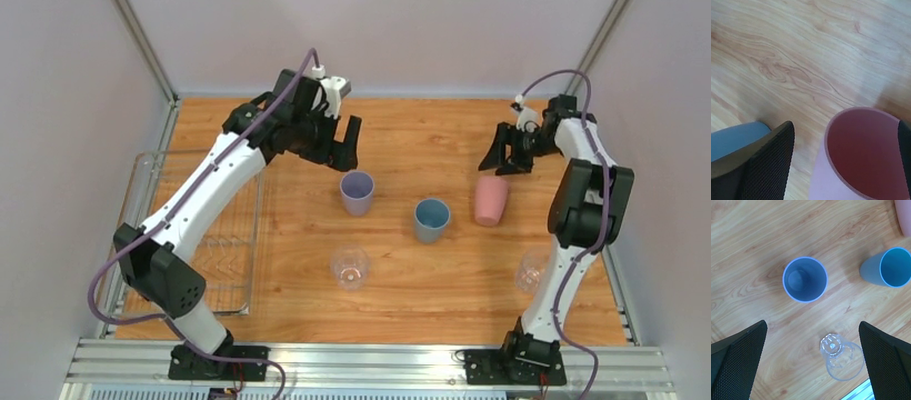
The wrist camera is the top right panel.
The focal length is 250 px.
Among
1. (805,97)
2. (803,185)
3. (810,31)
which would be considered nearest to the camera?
(810,31)

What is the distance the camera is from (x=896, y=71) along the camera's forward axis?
0.595ft

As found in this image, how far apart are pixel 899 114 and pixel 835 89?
0.065 meters

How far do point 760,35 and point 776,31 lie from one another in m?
0.027

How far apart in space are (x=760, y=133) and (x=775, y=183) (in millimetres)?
205

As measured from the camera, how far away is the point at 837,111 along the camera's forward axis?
239mm

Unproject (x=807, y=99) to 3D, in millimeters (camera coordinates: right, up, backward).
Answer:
(-3, 1, -262)

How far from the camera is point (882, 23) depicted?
17.6 centimetres

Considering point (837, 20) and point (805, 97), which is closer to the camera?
point (837, 20)

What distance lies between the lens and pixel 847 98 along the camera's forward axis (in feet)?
0.735

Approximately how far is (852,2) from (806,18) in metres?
0.051

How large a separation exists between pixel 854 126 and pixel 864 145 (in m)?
0.020

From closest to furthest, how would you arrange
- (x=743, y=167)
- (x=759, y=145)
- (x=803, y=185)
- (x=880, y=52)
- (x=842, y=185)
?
(x=743, y=167) < (x=759, y=145) < (x=842, y=185) < (x=880, y=52) < (x=803, y=185)

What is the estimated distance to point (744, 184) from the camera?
8.4cm

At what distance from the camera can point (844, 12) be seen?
0.196 meters

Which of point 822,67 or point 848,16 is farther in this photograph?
point 822,67

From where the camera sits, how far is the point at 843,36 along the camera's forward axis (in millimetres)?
205

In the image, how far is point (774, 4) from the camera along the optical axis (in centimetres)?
24.7

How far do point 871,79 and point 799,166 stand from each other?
0.536 ft

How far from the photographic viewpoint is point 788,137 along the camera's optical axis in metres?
0.138

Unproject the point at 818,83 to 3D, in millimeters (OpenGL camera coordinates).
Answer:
(8, 16, -242)

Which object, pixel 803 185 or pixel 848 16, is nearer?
pixel 848 16

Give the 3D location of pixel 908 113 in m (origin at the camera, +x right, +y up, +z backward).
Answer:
(0.076, -0.010, -0.186)
